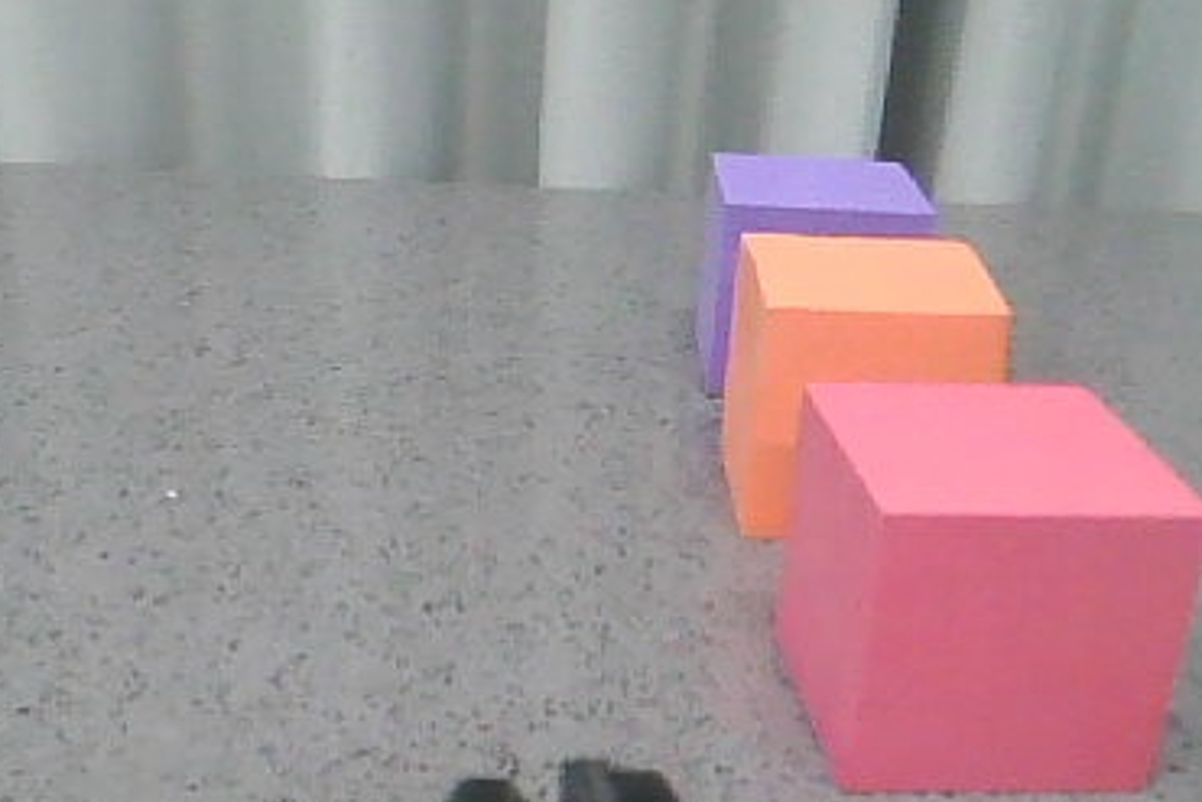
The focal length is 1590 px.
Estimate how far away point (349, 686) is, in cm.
32.7
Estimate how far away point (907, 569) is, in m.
0.280
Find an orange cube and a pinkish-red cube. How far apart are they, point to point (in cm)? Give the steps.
Orange cube: pixel (826, 306), depth ≈ 37.0 cm
Pinkish-red cube: pixel (998, 550), depth ≈ 28.0 cm
Difference in the image plane ≈ 5.7 cm
Depth difference = 37.0 - 28.0 = 9.0 cm
Distance = √(difference in the image plane² + depth difference²) = √(5.7² + 9.0²) = 10.7 cm
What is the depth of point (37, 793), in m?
0.290
